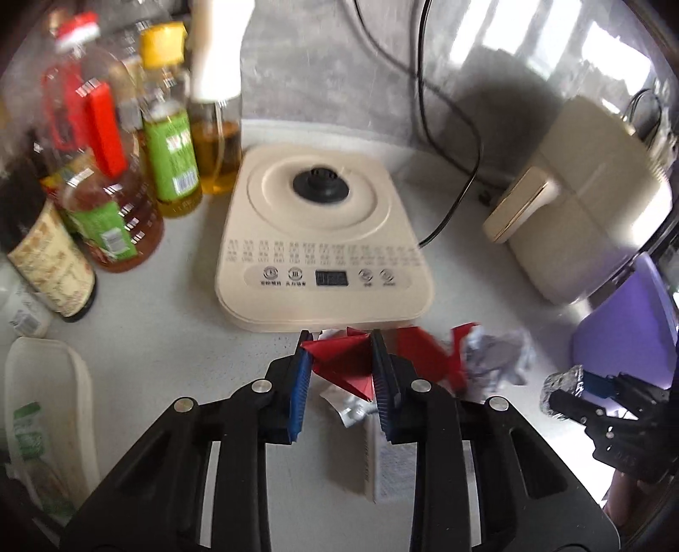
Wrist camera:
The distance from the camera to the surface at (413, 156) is 32 centimetres.
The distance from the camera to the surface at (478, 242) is 31 centimetres.
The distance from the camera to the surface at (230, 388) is 16 centimetres.
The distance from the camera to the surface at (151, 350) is 15 centimetres.
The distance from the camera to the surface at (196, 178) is 22 centimetres.
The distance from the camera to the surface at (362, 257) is 21 centimetres.
